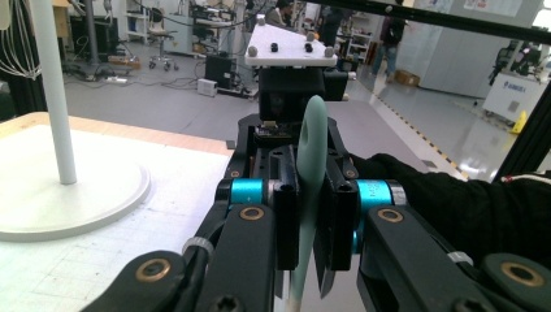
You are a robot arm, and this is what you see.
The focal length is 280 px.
Let me know the depth of the strip at [312, 142].

About 88 mm.

Let me know the depth of the point at [376, 237].

About 67 mm.

Let me know the depth of the point at [434, 33].

About 4257 mm.

Let me know the depth of the point at [116, 70].

About 3097 mm.

Let me know the depth of the point at [442, 46].

About 4288 mm.

